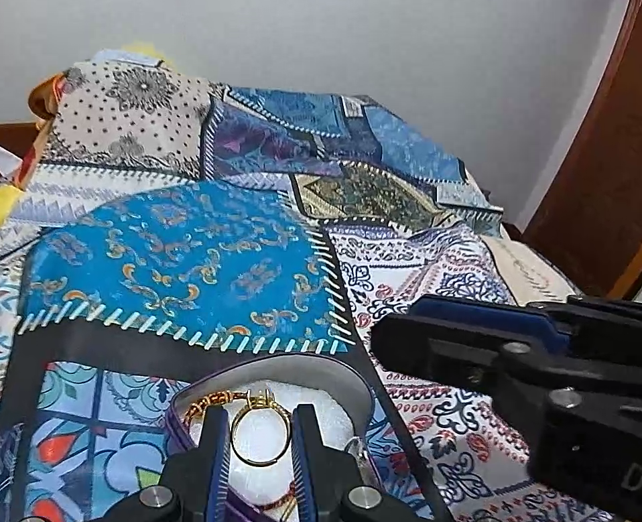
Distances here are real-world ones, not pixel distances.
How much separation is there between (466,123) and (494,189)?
0.50 m

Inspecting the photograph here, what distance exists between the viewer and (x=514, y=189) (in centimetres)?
216.5

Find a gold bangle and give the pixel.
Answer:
(257, 433)

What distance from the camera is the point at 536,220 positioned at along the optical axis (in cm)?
216.9

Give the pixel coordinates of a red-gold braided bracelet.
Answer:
[218, 397]

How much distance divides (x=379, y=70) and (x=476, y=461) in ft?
5.25

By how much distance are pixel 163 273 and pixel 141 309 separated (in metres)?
0.04

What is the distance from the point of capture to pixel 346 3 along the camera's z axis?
1.30 metres

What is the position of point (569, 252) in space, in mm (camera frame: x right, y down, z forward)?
(1314, -85, 1884)

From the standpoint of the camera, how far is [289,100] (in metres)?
0.81

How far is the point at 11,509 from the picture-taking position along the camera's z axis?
0.11 meters

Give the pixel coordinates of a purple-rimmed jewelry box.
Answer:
(332, 383)

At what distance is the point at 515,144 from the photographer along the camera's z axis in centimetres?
194.8

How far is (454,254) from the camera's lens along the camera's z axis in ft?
1.15

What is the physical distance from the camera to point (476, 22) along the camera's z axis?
1.47m

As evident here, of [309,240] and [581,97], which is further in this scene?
[581,97]

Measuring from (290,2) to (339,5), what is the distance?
181 millimetres

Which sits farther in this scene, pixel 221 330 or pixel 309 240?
pixel 309 240

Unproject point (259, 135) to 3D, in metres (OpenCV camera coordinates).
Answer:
(-0.096, -0.207, 0.649)

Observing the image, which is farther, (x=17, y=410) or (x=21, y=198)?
(x=21, y=198)
